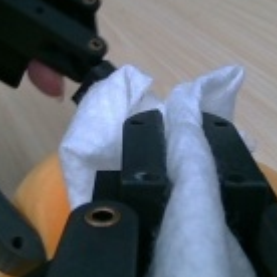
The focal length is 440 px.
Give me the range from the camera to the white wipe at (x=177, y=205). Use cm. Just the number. 7.6
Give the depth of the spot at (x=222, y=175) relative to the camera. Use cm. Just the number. 8.3
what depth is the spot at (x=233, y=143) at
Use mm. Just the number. 92
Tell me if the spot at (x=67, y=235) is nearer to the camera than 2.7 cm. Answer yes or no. no
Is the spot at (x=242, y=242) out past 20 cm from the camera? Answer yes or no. no
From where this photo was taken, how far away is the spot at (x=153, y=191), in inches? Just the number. 3.0
